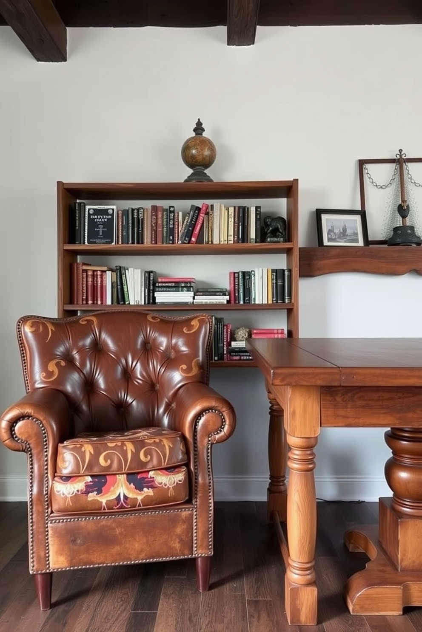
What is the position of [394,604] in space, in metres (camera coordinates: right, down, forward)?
(0.57, 0.90, 1.53)

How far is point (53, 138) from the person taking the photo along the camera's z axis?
2.68m

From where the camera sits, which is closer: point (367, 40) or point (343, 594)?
point (343, 594)

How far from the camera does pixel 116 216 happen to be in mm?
2490

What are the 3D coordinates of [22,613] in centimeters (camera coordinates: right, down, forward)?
(-60, 94, 155)

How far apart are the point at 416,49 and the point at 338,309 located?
4.84 feet

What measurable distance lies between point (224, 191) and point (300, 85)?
787 mm

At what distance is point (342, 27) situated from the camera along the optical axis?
2680mm

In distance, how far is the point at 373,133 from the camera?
2664mm

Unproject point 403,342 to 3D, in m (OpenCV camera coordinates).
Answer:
(0.80, 0.11, 2.04)

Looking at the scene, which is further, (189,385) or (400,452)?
(189,385)

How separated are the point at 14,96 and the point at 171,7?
976 millimetres

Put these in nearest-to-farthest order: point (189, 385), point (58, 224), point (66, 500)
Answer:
point (66, 500)
point (189, 385)
point (58, 224)

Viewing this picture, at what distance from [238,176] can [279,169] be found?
226 mm

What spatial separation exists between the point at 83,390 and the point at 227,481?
106 centimetres

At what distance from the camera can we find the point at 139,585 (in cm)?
171

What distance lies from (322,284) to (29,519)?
5.89ft

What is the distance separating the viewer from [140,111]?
2.68m

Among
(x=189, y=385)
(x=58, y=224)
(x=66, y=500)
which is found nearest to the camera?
(x=66, y=500)

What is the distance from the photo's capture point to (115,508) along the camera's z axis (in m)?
1.55

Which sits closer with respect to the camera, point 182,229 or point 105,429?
point 105,429

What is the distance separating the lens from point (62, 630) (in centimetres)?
146

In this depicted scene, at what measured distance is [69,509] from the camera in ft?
5.05
